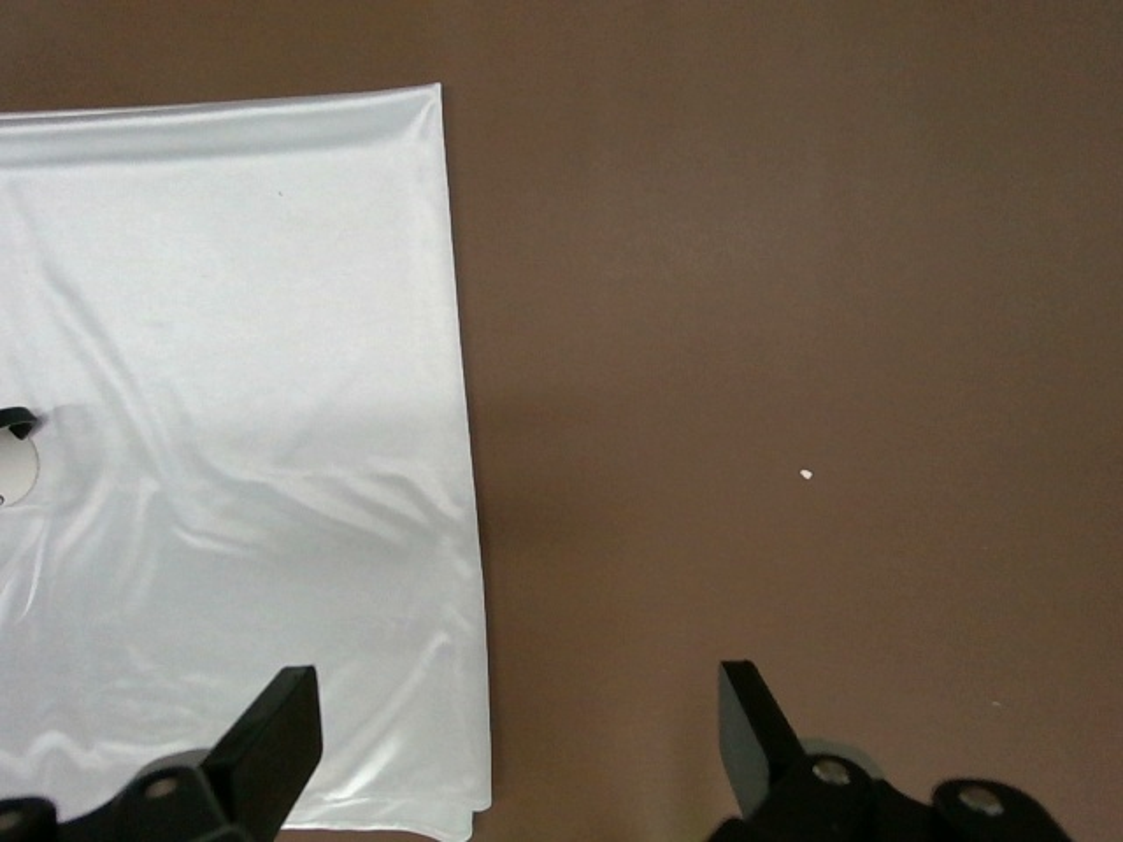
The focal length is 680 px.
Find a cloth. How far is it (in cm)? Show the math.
Pixel: (232, 332)
Opposite edges: (41, 463), (469, 463)
Apparent size = 469 - 41 = 428 px
Real size: about 40.8 cm
Depth = focal length * real size / apparent size = 680 * 40.8 / 428 = 64.8 cm
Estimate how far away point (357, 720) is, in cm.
66.7
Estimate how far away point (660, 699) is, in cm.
65.2
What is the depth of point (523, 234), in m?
0.59
